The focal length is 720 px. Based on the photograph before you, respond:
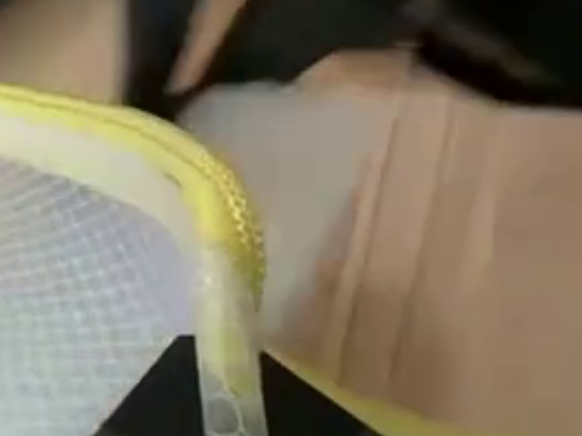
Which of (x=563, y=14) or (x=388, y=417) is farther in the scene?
(x=388, y=417)

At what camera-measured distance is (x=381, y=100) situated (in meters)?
0.306

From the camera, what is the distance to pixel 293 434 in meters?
0.073

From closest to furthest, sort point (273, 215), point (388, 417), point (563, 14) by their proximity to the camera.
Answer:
point (563, 14)
point (388, 417)
point (273, 215)

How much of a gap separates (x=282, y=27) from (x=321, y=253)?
105 millimetres

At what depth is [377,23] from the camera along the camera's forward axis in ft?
0.563

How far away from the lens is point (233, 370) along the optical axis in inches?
3.55

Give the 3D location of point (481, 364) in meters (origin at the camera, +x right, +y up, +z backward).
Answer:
(0.057, -0.046, -0.237)

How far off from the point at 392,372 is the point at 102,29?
195mm

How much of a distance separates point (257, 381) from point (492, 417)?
0.157 m

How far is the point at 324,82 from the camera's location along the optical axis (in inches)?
12.17

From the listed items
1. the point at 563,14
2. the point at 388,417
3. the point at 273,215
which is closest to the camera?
the point at 563,14

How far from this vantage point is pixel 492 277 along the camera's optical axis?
0.258 m

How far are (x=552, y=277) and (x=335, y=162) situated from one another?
0.275 ft

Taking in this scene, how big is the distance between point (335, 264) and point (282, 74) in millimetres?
95

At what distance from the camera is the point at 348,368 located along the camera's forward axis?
0.229m

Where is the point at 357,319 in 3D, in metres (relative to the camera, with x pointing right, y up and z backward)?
(0.020, -0.033, -0.240)

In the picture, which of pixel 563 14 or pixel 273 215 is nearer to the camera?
pixel 563 14

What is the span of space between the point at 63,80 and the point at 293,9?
0.160 meters

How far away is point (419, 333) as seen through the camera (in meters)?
0.241

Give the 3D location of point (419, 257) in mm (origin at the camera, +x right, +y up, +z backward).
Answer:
(42, -14, -259)

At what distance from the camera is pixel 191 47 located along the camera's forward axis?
170mm
